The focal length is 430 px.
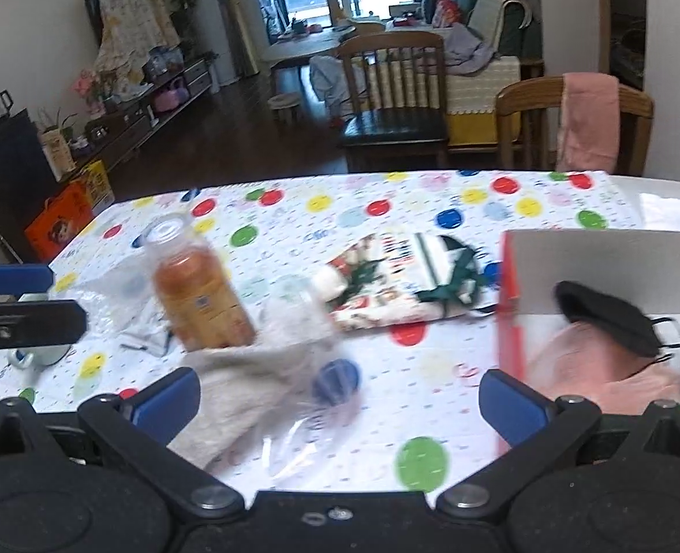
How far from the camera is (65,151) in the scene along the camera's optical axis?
226.4 centimetres

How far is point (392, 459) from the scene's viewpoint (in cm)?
32.5

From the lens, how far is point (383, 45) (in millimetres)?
1605

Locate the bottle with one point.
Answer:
(201, 294)

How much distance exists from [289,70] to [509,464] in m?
3.991

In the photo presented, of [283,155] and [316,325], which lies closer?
[316,325]

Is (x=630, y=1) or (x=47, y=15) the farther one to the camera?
(x=630, y=1)

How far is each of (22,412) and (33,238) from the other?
2.491 metres

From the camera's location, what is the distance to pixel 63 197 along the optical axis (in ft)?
7.031

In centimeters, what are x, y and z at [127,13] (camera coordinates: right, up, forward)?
(-187.6, 231.4, 293.7)

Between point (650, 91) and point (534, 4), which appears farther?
point (534, 4)

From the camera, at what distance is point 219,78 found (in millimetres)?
4274

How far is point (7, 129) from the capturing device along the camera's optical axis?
1.761m

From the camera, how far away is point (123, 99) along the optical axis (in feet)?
9.793

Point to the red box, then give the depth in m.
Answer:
(639, 259), 0.332 m

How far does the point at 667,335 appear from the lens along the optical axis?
0.342 meters

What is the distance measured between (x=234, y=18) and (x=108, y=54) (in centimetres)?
177.6

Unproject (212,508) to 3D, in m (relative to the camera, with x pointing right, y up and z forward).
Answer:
(-0.020, -0.036, 0.057)

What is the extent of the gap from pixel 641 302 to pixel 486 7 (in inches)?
81.69

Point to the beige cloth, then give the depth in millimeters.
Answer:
(241, 392), 335 millimeters
